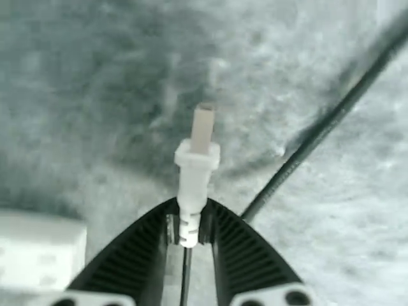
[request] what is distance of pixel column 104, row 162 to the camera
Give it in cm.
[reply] 12.4 centimetres
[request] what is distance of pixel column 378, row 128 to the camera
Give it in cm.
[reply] 11.9 centimetres
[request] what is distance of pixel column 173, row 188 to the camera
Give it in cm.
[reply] 12.9 centimetres
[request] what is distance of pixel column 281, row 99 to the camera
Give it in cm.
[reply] 11.5 centimetres
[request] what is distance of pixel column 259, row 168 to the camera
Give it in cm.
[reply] 12.5 centimetres
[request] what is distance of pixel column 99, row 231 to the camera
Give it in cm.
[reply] 13.7 centimetres
